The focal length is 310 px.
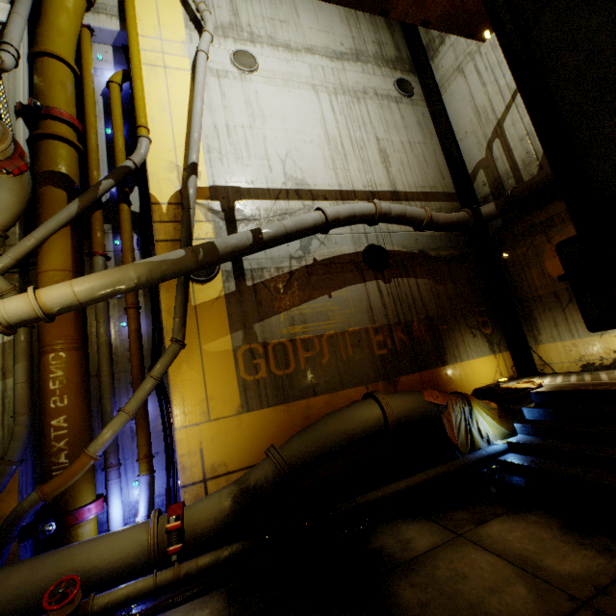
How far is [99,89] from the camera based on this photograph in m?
7.87

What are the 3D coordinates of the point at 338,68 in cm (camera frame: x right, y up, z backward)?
(101, 794, -1022)

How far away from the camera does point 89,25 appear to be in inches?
304

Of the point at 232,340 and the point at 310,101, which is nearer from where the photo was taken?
the point at 232,340

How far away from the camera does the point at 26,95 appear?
22.0 ft

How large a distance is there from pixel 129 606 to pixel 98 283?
4.59 metres

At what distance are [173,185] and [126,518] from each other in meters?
7.07

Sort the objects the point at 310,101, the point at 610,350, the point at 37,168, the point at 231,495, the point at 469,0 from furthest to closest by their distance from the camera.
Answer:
the point at 310,101 → the point at 610,350 → the point at 37,168 → the point at 469,0 → the point at 231,495

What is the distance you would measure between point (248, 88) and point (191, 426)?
29.9 ft

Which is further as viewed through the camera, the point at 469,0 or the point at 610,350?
the point at 610,350

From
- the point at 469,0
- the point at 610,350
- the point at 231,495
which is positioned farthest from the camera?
the point at 610,350

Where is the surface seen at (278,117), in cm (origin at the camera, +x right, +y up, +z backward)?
(-85, 548, -888)

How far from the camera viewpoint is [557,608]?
2797 millimetres

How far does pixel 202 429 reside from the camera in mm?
6188

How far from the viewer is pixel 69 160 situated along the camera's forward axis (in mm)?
6617

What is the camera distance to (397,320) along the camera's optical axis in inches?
329

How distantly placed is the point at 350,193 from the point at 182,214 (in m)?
4.69

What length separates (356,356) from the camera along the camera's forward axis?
768 cm

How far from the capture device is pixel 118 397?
6262 millimetres

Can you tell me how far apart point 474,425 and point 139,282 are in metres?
7.45

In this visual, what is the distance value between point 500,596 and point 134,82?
11032mm

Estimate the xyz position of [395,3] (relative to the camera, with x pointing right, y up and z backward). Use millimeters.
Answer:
(1466, 5127, -5184)

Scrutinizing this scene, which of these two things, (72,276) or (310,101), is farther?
(310,101)
